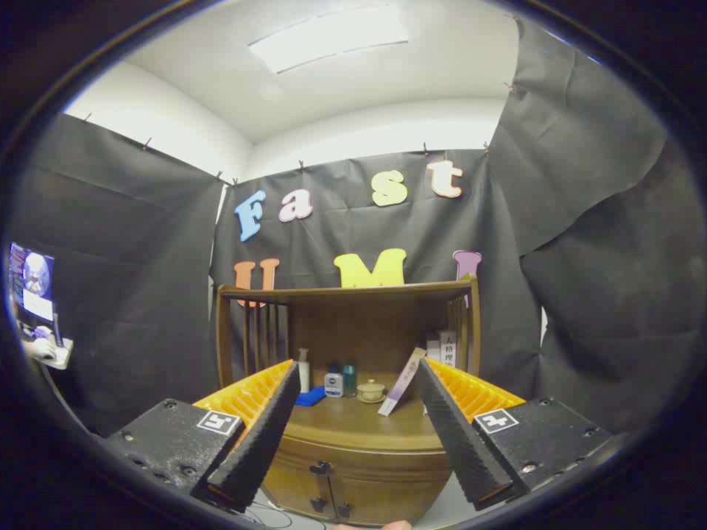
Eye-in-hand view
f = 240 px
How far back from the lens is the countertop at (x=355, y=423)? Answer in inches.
About 18.7in from the camera.
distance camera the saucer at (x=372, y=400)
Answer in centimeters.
About 59.0cm.
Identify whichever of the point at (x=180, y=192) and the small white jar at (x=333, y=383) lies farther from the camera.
My answer is the point at (x=180, y=192).
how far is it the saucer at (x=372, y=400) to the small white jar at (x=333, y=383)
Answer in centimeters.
It comes to 14.4cm.
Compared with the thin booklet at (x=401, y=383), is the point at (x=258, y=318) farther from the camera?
Yes.
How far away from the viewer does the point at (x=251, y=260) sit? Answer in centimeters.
It's about 133.5cm away.
